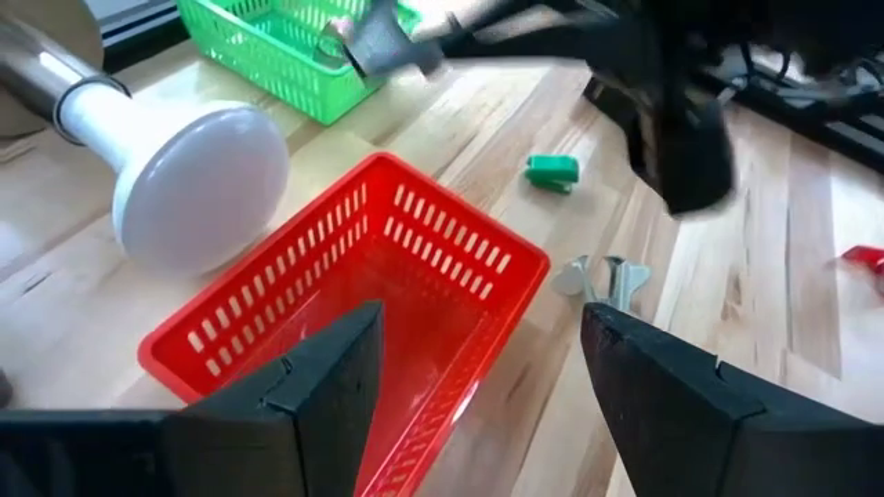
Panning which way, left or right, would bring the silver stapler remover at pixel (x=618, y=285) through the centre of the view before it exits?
right
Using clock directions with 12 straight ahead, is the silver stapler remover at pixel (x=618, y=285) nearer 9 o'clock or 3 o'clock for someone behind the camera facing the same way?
3 o'clock
